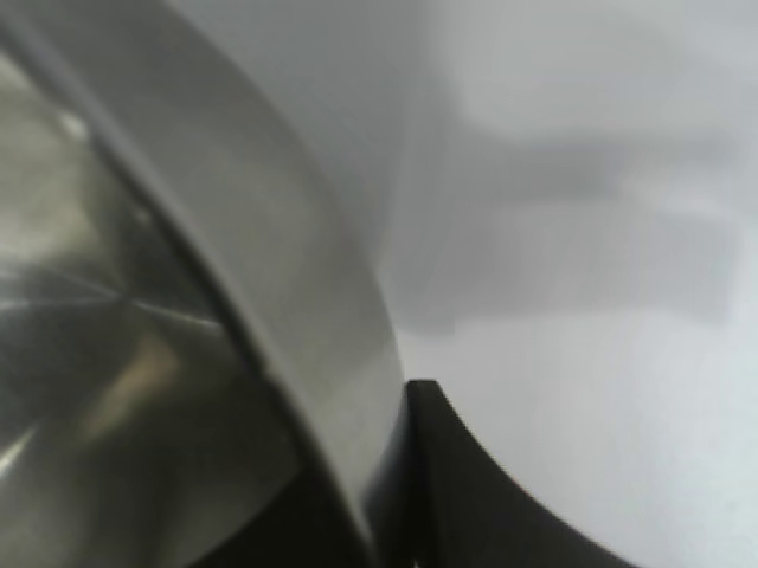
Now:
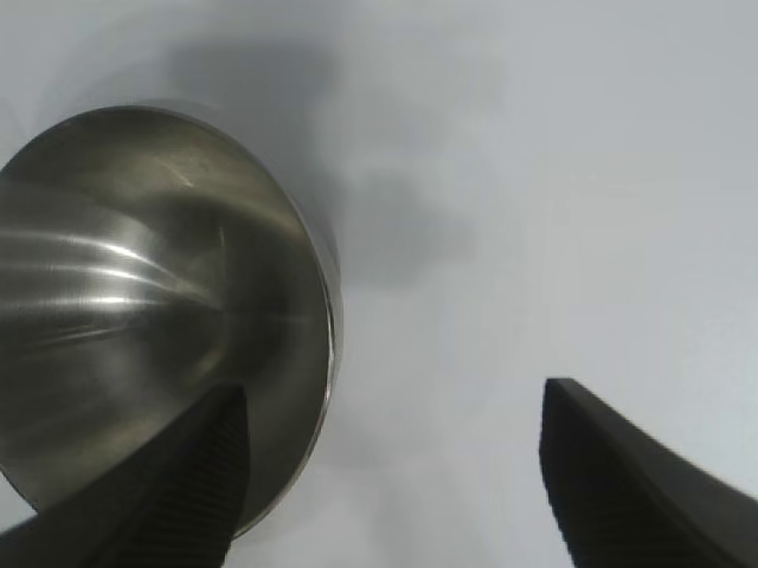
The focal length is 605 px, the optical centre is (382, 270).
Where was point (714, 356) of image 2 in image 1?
out of view
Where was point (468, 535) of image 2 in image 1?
out of view
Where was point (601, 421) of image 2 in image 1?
on the gripper
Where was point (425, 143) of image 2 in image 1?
out of view
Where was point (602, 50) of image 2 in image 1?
out of view
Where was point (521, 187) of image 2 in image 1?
out of view
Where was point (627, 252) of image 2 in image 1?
out of view
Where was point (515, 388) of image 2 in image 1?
out of view
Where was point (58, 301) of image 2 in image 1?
out of view
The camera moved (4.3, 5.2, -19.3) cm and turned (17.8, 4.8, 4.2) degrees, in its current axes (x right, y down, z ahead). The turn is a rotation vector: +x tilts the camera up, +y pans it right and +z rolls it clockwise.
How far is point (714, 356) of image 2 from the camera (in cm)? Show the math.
Same point in image 1: out of view, so can't triangulate
Depth ~ 29.8 cm
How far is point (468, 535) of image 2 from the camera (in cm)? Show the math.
Same point in image 1: out of view, so can't triangulate
Depth ~ 32.0 cm
